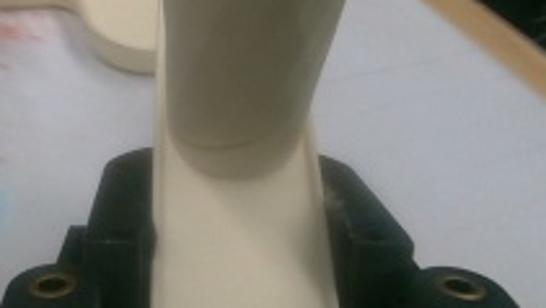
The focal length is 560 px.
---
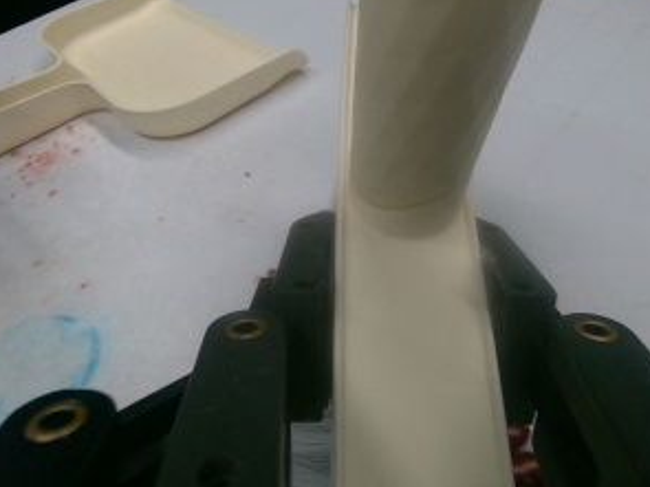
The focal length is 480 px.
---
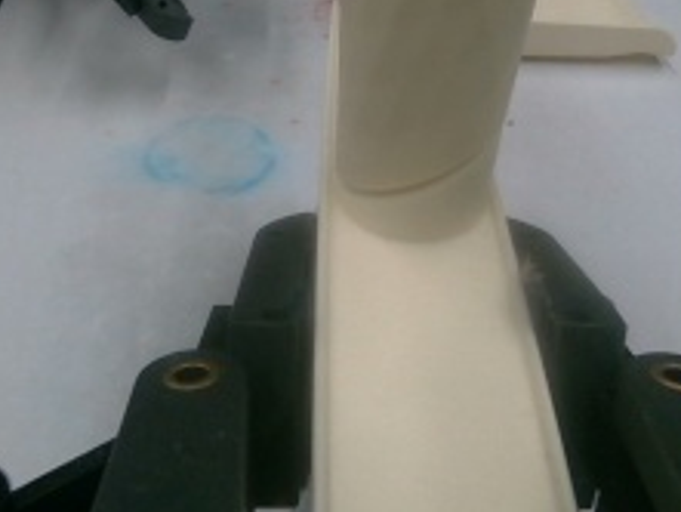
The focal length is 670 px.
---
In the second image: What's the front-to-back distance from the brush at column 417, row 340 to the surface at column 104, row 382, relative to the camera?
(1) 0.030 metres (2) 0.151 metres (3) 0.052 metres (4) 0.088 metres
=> 4
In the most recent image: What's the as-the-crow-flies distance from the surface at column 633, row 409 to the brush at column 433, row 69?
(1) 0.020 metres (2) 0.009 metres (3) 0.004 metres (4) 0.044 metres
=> 4
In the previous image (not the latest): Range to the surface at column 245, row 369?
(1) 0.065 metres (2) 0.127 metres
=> 1
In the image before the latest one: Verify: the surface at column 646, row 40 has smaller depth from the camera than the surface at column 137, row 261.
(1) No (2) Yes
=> 1
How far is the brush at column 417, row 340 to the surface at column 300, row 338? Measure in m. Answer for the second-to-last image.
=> 0.020 metres
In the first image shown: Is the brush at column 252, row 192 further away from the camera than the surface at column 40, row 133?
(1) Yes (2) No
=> 2
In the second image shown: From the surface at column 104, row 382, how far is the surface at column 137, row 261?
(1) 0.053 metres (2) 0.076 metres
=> 1
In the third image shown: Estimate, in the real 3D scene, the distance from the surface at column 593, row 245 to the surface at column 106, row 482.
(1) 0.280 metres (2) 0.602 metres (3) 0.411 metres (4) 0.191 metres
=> 4
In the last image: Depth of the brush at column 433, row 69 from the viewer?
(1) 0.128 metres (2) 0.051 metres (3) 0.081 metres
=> 3
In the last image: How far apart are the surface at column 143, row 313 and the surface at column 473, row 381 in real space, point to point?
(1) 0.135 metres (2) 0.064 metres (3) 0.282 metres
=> 1
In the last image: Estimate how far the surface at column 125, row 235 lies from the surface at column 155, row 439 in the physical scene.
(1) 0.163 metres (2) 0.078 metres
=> 1
